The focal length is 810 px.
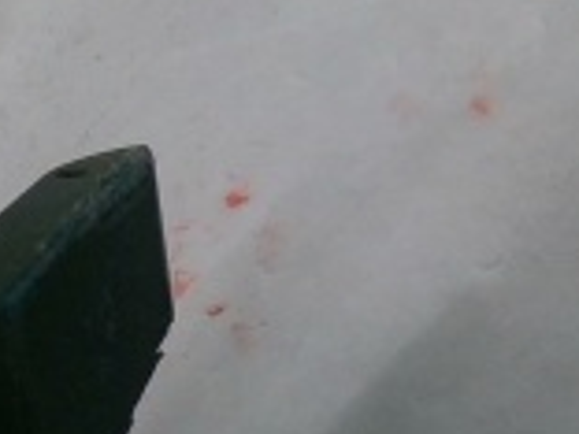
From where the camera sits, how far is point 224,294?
0.450 feet

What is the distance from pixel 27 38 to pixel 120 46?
26 mm

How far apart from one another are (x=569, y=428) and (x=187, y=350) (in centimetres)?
6.3

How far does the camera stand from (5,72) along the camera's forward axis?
0.619 feet

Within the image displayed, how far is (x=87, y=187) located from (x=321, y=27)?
0.074 meters

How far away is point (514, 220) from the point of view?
12.2 centimetres

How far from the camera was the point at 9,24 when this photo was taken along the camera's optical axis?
7.75 inches

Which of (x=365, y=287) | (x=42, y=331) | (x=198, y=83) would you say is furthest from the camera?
(x=198, y=83)

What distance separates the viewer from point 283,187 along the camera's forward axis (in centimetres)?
14.3

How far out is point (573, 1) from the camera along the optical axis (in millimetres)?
137

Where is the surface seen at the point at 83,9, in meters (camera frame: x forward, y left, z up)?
(0.189, 0.044, 0.046)

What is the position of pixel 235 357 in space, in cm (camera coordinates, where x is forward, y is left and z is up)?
(13.1, 0.8, -2.3)

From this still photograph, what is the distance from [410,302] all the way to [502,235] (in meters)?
0.018

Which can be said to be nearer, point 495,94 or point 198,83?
point 495,94

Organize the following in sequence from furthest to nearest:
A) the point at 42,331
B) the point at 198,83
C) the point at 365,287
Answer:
the point at 198,83, the point at 365,287, the point at 42,331

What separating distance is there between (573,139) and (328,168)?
4.2 cm

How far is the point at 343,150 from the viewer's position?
0.142 metres

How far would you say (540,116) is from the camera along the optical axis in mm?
129

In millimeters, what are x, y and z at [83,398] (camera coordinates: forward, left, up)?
(88, 21, -19)

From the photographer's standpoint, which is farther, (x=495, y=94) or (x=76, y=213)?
(x=495, y=94)

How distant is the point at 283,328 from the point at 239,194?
0.028 metres

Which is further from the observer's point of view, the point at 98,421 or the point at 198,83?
the point at 198,83

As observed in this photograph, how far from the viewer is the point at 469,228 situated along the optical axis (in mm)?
125
